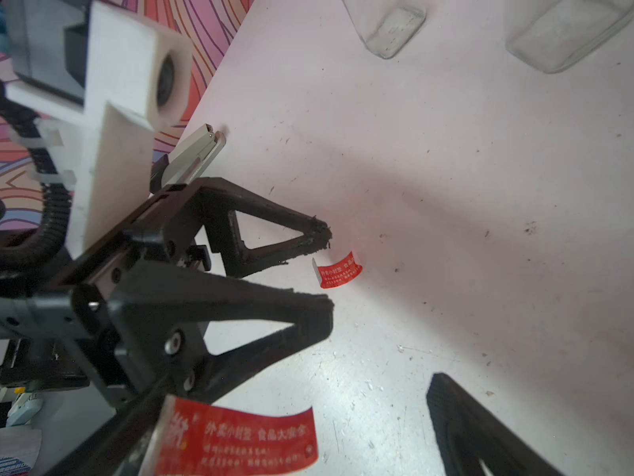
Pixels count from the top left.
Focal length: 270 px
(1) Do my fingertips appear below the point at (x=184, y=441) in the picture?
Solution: No
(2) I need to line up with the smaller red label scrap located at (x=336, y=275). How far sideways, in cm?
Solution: Right 3 centimetres
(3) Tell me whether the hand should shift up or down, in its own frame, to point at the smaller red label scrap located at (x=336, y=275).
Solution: Down
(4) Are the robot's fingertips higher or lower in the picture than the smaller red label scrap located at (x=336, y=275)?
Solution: Lower
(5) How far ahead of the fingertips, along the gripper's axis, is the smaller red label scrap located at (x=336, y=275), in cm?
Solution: 14 centimetres
